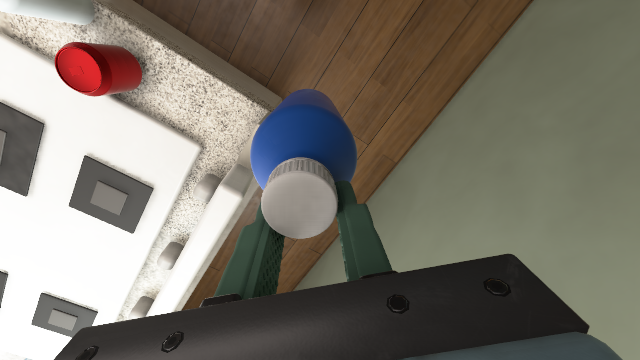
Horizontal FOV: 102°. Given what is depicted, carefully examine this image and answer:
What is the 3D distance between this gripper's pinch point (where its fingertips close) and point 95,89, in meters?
0.60

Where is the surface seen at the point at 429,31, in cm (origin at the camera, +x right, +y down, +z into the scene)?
(59.8, -81.1, 141.4)

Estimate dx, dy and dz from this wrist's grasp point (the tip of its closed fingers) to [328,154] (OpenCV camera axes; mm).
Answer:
(11, -27, -8)

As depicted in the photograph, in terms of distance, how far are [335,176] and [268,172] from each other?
39mm

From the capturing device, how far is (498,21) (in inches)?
55.28

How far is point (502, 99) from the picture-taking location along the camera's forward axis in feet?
3.92

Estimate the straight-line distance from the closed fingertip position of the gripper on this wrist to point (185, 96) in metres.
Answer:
0.63

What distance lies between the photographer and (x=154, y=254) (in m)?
0.84

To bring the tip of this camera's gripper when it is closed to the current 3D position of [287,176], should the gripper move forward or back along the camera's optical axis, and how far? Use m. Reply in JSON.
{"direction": "back", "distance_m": 0.045}

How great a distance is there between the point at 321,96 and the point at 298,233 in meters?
0.16

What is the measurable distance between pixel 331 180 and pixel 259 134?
0.214 ft

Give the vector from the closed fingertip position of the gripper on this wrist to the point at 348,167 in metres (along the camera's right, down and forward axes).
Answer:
(0.024, -0.021, 0.009)

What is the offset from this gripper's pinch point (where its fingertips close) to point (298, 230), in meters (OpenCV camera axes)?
(-0.003, 0.010, -0.035)

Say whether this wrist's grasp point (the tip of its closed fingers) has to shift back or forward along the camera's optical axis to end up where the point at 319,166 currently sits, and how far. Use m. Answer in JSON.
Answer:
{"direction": "back", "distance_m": 0.034}

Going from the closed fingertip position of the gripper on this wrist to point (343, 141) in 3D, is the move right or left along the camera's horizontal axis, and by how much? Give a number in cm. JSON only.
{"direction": "right", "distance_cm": 2.1}

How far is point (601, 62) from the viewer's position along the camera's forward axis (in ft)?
2.88

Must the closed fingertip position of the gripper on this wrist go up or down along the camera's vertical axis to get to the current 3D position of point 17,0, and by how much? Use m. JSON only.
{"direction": "up", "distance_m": 0.304}

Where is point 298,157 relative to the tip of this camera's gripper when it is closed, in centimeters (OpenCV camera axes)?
(-0.4, -2.4, -2.9)

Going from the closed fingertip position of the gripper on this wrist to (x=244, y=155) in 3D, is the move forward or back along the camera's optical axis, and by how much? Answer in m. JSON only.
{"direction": "forward", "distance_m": 0.404}

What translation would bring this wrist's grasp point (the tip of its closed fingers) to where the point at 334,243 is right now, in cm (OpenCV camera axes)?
(11.6, 46.7, 180.4)
